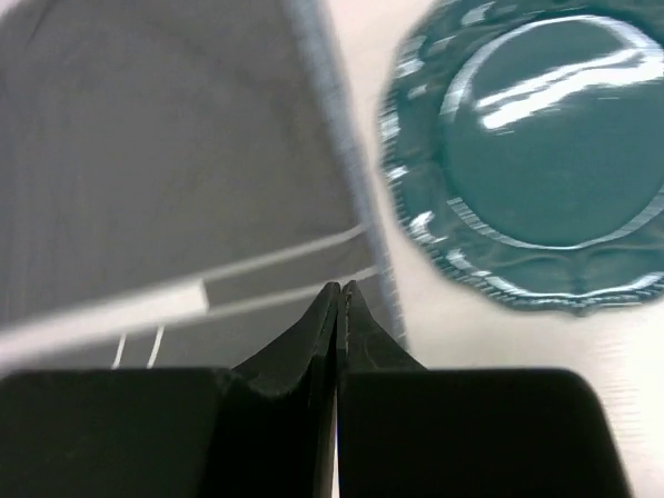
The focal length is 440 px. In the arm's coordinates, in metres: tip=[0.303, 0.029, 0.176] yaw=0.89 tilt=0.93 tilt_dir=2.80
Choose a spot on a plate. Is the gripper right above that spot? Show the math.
Plate: pixel (547, 161)
Spot straight below the gripper: (444, 260)
Error right in the picture ≈ 0.062 m
Error up in the picture ≈ 0.060 m
Picture right, in the arm's axes = (cos(yaw), sin(yaw)) = (cos(0.89), sin(0.89)) = (0.629, 0.777)
Picture up, in the arm's axes = (-sin(yaw), cos(yaw)) = (-0.777, 0.629)
Move = error right * picture right + error up * picture up = 0.062 * (0.629, 0.777) + 0.060 * (-0.777, 0.629) = (-0.008, 0.086) m
New position = tip + move = (0.303, 0.029) + (-0.008, 0.086) = (0.295, 0.115) m
Distance to move = sqrt((-0.008)^2 + 0.086^2) = 0.086 m
Lined up (within 0.02 m)? 0.086 >= 0.02, so no
